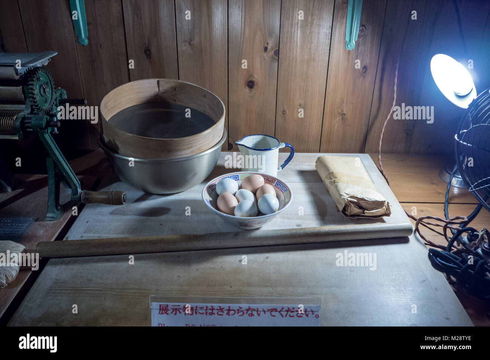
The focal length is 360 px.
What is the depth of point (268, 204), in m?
0.83
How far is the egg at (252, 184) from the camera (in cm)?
92.3
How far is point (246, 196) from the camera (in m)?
0.88
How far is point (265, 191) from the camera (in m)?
0.89
